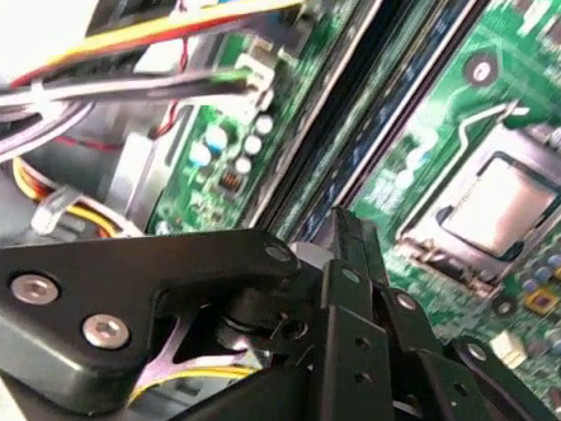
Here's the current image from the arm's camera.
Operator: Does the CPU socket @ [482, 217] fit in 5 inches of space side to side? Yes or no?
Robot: yes
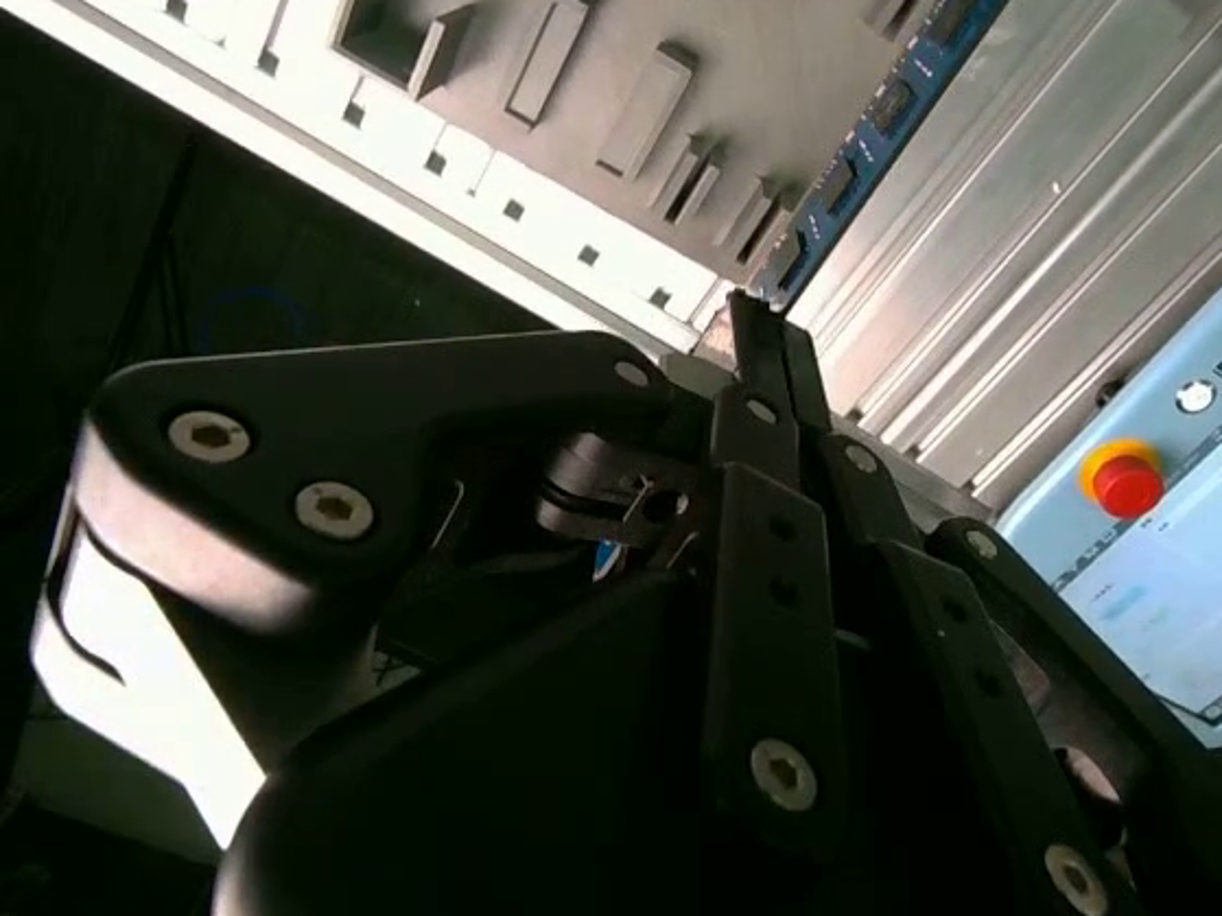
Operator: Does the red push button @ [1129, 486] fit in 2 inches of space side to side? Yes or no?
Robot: yes
